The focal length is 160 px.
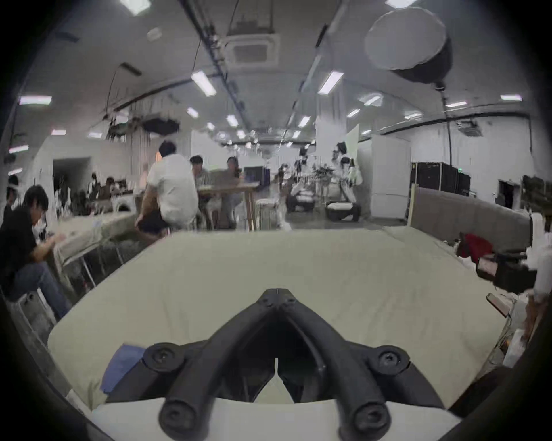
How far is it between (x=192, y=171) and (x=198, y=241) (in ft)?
3.003

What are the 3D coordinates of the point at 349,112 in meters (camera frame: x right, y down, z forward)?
(3.475, -5.178, 6.154)

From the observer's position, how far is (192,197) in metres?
1.438

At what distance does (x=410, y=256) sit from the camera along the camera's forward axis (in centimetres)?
65.7

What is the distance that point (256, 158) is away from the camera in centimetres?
756.0

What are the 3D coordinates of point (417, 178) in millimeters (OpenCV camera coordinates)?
(3837, -1164, 3283)

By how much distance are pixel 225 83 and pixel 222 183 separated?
3512 millimetres

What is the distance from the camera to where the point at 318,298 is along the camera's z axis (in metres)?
0.470

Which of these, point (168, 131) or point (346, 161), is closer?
point (346, 161)

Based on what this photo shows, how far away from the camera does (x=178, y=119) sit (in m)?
5.590

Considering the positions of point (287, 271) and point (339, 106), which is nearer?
point (287, 271)

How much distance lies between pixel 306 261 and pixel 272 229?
6.623ft

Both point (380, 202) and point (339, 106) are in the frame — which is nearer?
point (380, 202)

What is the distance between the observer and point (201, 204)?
2.483 metres

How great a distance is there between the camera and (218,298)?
0.468 metres

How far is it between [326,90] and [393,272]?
4.924 m

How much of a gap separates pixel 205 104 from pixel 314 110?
494.5 cm

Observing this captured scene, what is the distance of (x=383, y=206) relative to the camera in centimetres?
289.2

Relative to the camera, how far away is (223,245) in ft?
2.854

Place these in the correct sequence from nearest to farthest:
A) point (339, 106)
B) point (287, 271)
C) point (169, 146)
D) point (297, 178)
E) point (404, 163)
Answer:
point (287, 271) < point (169, 146) < point (404, 163) < point (297, 178) < point (339, 106)

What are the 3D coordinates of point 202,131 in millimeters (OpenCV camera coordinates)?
(-3460, -4193, 6406)

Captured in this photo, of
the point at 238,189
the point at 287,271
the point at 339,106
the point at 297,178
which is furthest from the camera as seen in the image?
the point at 339,106

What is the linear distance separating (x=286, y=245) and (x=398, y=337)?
2.268 ft
